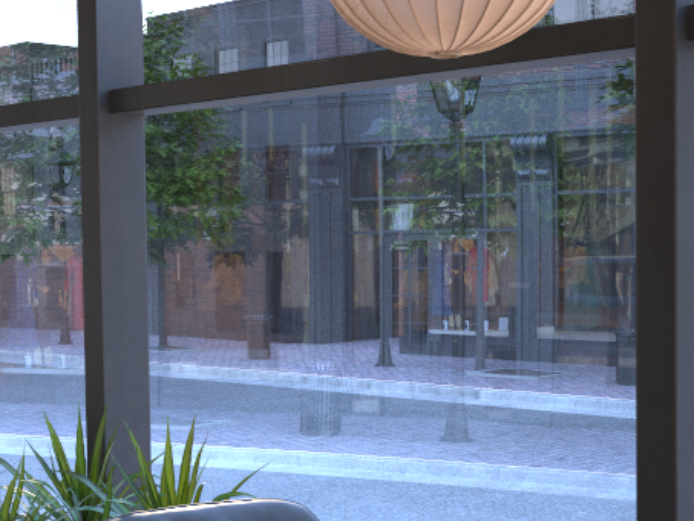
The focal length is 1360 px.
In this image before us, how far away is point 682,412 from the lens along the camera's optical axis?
312 centimetres

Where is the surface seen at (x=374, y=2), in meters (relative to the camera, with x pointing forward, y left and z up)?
(2.28, -0.04, 0.43)

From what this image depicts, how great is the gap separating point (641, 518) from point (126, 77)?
91.4 inches

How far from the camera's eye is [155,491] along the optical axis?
395 cm

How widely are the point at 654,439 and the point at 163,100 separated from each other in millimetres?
1969

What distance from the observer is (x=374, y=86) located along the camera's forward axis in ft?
12.7

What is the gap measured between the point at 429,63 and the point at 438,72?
0.03 m

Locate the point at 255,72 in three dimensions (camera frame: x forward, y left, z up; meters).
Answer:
(4.03, 0.27, 0.55)

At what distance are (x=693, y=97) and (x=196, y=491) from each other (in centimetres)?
189

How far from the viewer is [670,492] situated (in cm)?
310

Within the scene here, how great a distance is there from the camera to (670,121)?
3094 mm

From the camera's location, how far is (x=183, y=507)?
11.8ft

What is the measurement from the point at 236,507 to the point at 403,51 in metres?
1.67

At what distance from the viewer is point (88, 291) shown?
14.8 ft

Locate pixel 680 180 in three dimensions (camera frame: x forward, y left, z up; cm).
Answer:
(310, -74, 18)

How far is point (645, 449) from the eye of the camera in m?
3.15

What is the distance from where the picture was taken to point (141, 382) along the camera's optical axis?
181 inches
